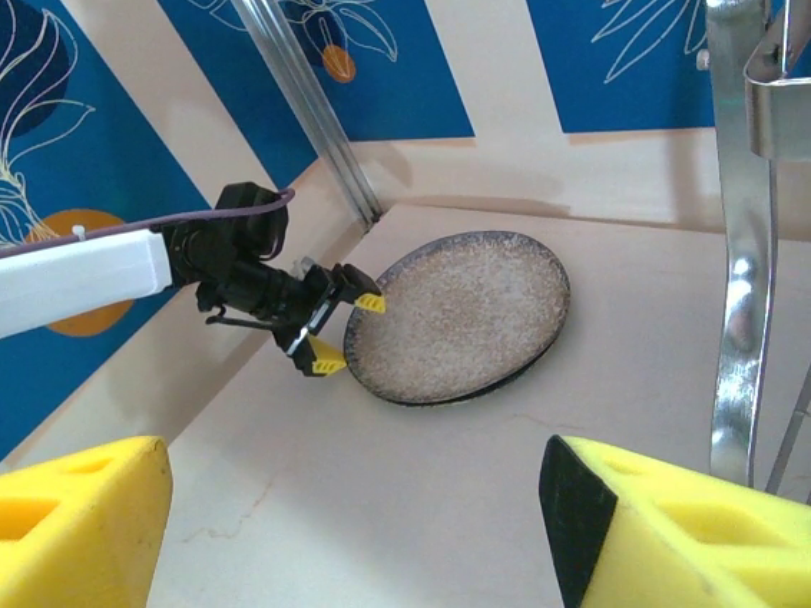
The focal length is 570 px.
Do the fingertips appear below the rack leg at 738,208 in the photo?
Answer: yes
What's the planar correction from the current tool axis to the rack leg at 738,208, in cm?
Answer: right 18.1 cm, then down 2.3 cm
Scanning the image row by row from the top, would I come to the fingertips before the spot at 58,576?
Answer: yes
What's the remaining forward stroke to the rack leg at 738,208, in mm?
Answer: about 180 mm
